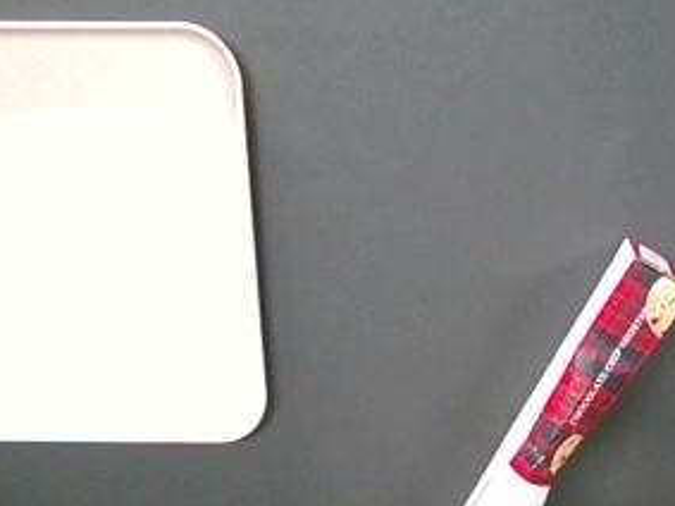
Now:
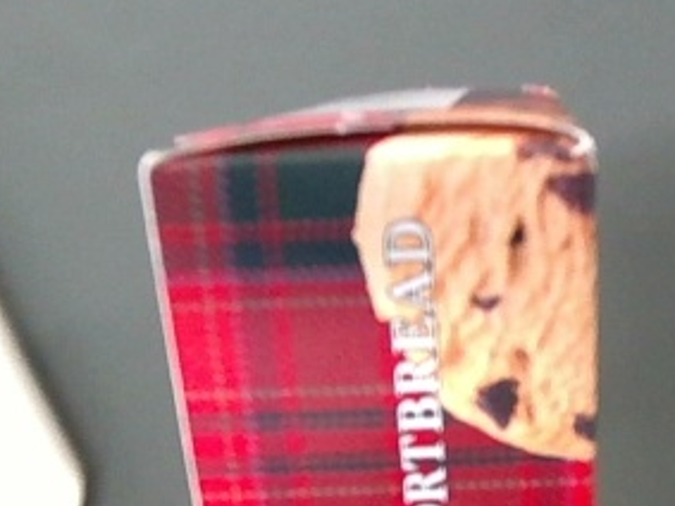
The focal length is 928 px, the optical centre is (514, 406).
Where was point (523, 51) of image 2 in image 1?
[614, 218]
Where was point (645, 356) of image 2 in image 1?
[635, 404]
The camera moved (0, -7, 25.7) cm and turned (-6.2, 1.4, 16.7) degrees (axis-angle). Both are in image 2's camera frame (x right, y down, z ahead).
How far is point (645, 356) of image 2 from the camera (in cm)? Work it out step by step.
Same point in image 1: (635, 404)
Lens distortion: small
Corrected for the turn = (635, 404) rotated by (6.2, -1.4, -16.7) degrees = (593, 273)
Shift in y = 273 − 356 = -83 px
Pixels from centre = 273 − 406 = -133 px
Depth = (focal length × move down − pixels from centre × move ahead) / shift = (928 × (-7) − (-133) × 25.7) / (-83) = (-6496 − (-3418.1)) / (-83) = -3077.9 / (-83) = 37.1 cm
